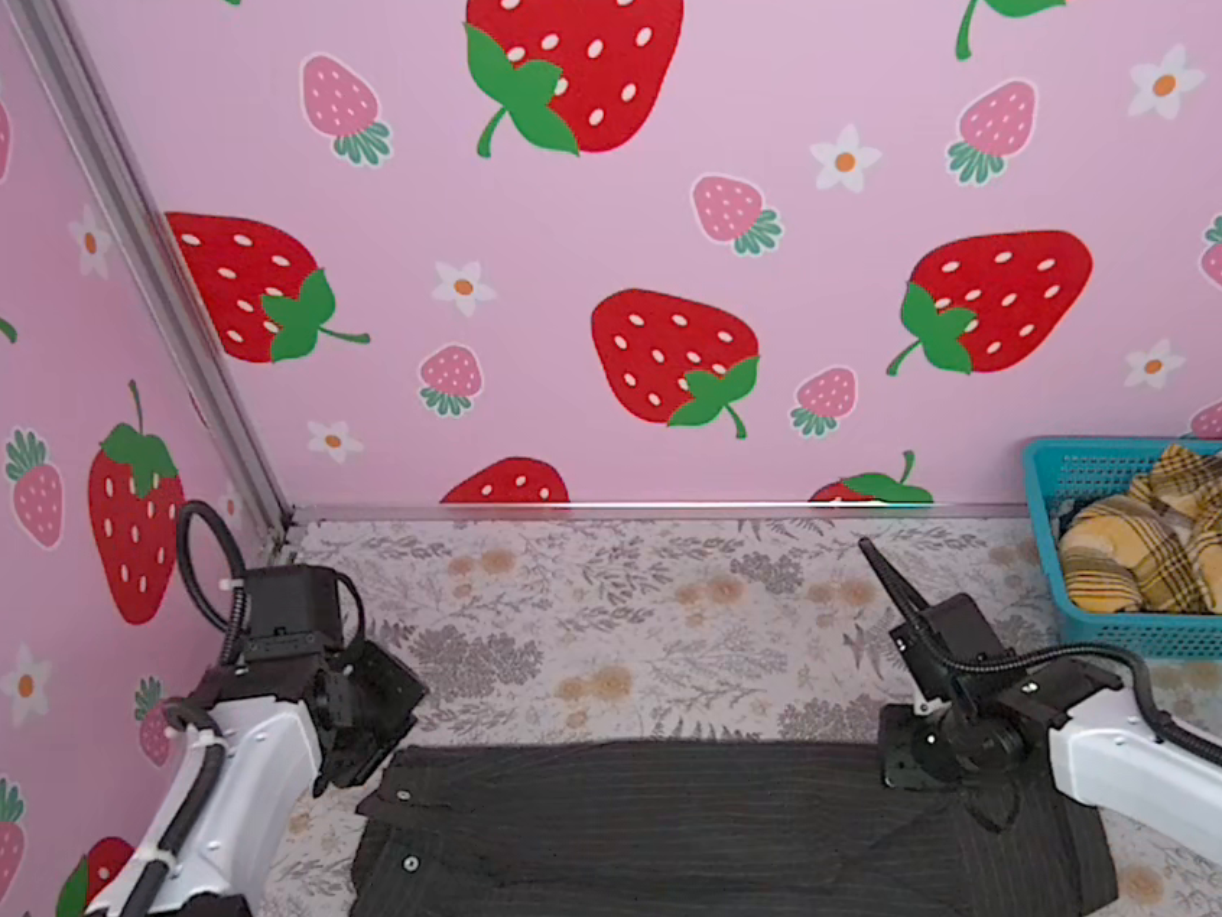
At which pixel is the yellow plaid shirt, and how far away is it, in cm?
(1175, 539), 107.3 cm
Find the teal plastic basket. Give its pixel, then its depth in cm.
(1157, 546), 106.0 cm
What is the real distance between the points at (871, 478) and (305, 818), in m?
0.712
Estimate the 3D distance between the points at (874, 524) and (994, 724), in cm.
60.8
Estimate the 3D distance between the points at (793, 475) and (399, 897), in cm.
63.2
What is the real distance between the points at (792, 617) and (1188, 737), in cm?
59.9
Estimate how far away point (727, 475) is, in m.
1.233
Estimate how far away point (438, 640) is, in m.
1.123
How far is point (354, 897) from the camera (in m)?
0.928
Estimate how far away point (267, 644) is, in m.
0.697
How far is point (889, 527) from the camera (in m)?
1.227
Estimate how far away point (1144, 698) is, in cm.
61.4
